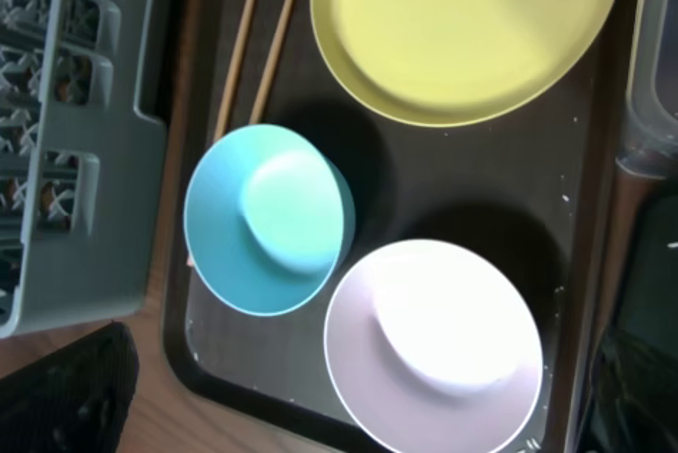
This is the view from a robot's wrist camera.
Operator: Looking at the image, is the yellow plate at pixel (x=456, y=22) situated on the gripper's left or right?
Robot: Right
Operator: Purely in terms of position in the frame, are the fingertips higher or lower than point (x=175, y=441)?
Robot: Higher
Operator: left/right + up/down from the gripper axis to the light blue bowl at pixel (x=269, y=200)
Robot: 6.7 cm to the left, 7.3 cm down
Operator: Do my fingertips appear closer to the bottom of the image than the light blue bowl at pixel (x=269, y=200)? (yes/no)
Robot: Yes
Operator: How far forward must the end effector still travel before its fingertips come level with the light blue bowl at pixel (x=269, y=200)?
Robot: Around 23.5 cm
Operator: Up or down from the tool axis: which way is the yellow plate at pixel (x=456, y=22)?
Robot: Up
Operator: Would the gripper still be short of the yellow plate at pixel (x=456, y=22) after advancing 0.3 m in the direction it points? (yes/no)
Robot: No
